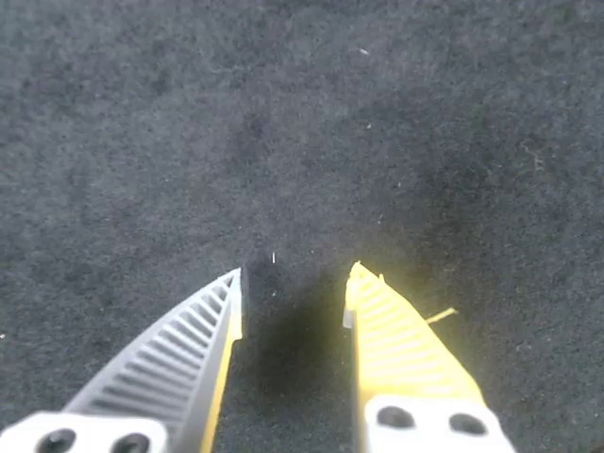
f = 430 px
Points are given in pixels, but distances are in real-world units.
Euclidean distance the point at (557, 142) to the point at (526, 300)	5.2 centimeters
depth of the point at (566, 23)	11.9 centimeters
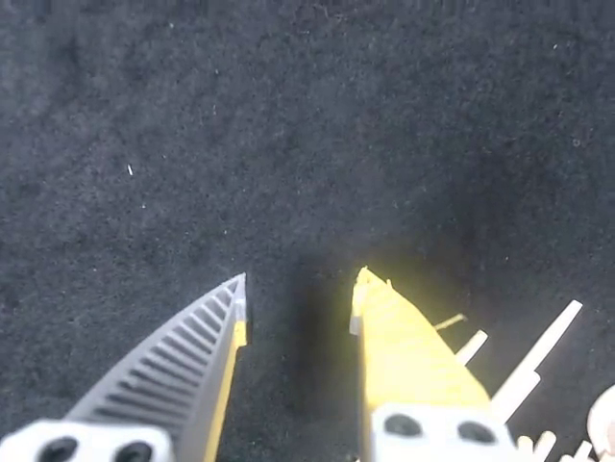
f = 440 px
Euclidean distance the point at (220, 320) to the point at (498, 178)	11.5 centimeters
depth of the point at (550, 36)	15.2 centimeters
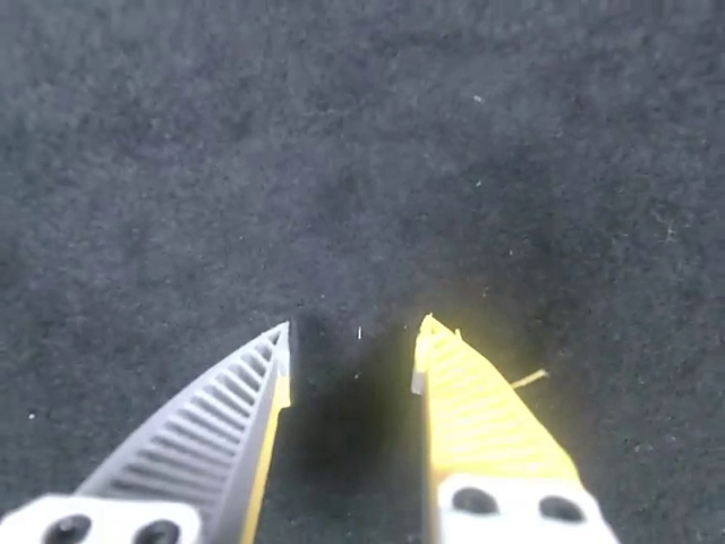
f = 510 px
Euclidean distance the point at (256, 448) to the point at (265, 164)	6.2 centimeters
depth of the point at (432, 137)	12.1 centimeters
